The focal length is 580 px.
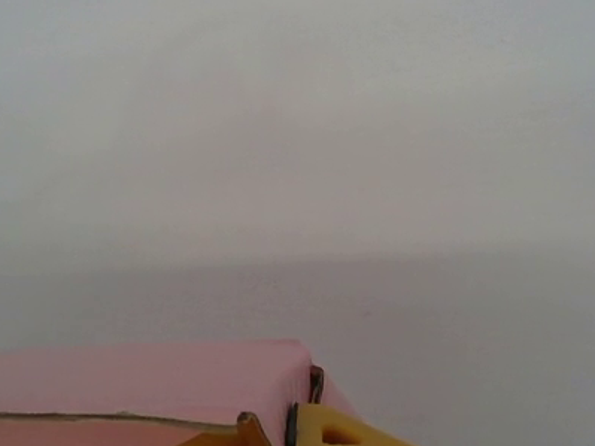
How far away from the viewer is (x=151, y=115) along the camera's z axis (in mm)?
301

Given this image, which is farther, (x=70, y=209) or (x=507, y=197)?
(x=70, y=209)

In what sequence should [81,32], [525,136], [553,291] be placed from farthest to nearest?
1. [81,32]
2. [525,136]
3. [553,291]

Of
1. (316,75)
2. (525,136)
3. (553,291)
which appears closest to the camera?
(553,291)

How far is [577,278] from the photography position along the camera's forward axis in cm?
19.5

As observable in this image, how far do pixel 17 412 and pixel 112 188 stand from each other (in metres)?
0.229

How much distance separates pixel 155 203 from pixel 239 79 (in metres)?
0.078

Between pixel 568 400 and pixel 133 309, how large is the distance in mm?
165

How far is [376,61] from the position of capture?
273 mm

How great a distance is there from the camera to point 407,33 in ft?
0.909

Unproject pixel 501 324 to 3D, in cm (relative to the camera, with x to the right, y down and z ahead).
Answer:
(6.8, 3.4, 19.5)

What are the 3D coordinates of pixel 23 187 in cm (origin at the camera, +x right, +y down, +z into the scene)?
(-14.4, -1.9, 30.3)

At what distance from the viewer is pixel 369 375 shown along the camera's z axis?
0.653 feet

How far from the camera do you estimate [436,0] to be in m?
0.283

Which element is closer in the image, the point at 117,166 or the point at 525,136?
the point at 525,136

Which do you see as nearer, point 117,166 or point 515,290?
point 515,290

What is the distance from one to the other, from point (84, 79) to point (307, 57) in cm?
13.7

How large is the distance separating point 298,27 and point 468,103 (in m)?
0.105

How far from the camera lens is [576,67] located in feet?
0.783

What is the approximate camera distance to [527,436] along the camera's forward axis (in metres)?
0.175

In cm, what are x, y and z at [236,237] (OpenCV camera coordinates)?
(-2.6, 0.6, 24.5)

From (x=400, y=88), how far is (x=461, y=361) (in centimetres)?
12.6

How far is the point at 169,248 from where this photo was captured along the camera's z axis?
9.96 inches
